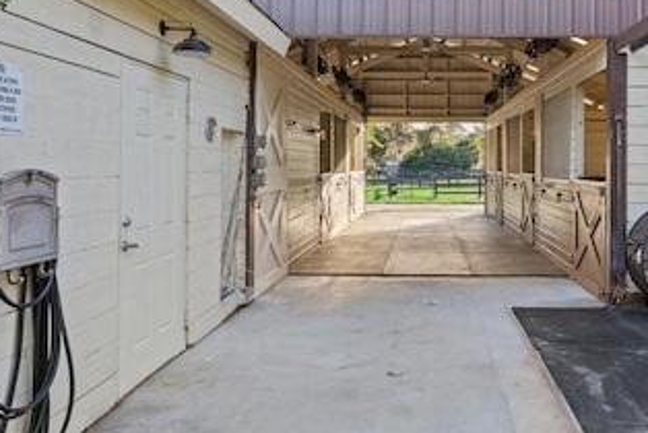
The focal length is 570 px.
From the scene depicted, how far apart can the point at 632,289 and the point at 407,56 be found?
7.28 metres

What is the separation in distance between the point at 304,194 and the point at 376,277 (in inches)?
77.7

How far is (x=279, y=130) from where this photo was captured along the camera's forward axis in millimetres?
6718

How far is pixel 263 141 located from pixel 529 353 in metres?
3.22

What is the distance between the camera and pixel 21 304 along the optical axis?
260 cm

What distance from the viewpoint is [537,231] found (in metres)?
8.67

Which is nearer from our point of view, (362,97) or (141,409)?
(141,409)

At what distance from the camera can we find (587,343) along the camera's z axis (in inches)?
164

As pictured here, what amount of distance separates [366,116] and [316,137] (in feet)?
18.9

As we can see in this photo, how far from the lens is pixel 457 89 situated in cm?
1363

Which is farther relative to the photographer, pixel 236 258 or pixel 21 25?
pixel 236 258

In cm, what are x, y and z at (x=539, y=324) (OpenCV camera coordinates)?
(183, 90, 467)

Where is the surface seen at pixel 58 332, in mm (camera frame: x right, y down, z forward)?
(-1116, 486, 2789)

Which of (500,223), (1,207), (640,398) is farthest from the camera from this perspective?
(500,223)

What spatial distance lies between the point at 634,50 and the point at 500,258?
3.74 metres

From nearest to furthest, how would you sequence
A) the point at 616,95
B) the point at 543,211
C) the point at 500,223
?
the point at 616,95
the point at 543,211
the point at 500,223

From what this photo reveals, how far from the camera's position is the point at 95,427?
10.8 feet

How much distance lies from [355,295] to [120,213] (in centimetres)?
299

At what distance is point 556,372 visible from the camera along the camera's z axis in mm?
3619

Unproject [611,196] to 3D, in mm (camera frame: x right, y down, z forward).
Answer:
(2821, -181, 5182)

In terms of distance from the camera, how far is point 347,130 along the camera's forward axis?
12.4 meters

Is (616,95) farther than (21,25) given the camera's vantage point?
Yes

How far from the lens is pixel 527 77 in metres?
8.84
